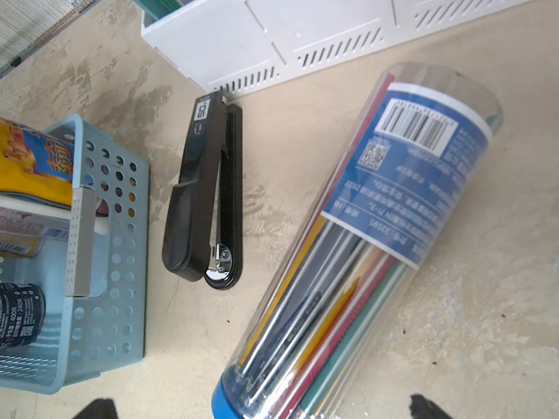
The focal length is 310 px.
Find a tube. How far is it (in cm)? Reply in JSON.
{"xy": [350, 266], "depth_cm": 16.1}
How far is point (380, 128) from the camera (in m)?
0.15
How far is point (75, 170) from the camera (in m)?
0.25
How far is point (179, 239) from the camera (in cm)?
21.7
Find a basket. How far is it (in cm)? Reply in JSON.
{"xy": [116, 277], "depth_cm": 27.7}
